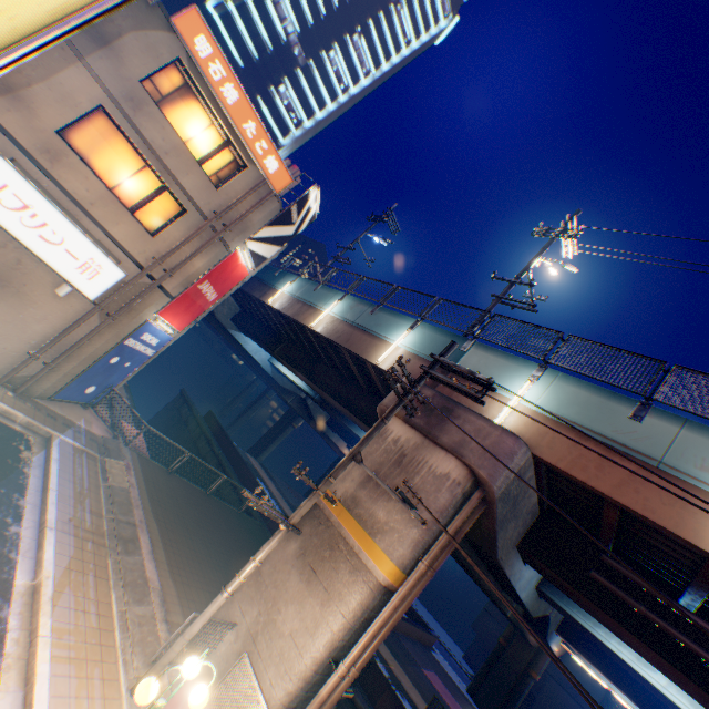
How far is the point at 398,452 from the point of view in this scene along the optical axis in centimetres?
974

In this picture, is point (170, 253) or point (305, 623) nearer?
point (305, 623)

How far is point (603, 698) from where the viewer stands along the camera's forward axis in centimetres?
3278

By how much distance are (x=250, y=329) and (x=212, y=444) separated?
9.52m

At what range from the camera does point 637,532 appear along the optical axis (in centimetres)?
833

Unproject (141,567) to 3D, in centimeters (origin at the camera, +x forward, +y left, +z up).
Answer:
(955, 574, -574)

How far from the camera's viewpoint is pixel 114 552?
9.49m

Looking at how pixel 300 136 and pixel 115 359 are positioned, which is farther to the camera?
pixel 300 136

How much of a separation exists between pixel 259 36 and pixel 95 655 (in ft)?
159

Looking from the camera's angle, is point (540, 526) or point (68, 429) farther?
point (68, 429)

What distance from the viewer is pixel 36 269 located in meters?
11.3

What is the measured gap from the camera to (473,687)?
28516 millimetres

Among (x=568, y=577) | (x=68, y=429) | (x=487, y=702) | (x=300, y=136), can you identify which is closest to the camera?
(x=568, y=577)

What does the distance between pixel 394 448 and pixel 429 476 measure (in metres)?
1.32

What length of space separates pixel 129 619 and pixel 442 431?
8592 mm

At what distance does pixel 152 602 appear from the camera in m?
8.82

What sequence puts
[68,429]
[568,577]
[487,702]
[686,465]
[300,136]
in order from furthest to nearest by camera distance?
[300,136] > [487,702] > [68,429] > [568,577] > [686,465]

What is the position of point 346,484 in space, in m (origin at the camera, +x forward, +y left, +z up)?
(9.78, 0.23, -3.59)

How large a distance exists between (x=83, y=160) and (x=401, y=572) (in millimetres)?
15008

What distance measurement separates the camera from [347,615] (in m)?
7.77

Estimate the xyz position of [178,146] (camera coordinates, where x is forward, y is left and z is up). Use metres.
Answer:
(12.45, 6.16, 7.29)

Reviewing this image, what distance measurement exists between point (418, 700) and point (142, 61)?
29.7 meters

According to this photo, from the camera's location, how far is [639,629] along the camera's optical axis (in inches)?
336
